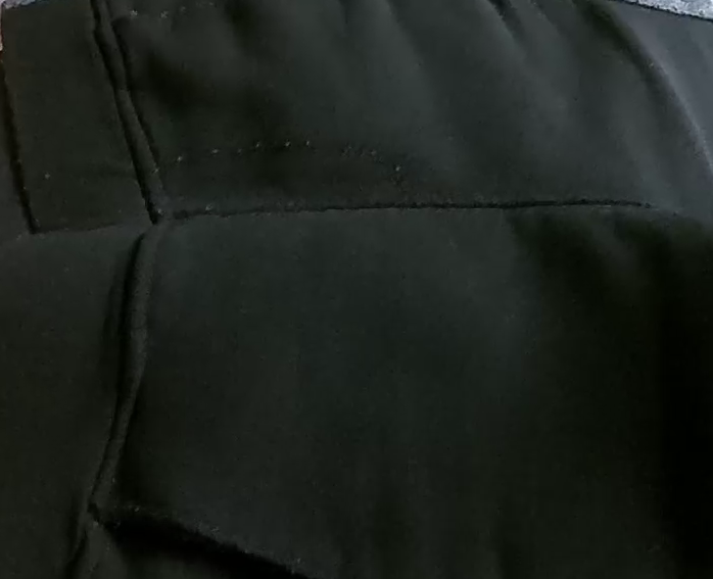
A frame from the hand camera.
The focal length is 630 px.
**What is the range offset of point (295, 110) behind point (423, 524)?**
~8.6 cm.

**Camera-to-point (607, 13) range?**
~32.5 cm.

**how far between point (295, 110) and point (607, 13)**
~21.3 cm.

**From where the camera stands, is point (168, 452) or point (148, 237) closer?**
Point (168, 452).

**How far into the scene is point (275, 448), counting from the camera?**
~16.4 cm.

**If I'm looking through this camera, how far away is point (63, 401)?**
~15.9 cm.

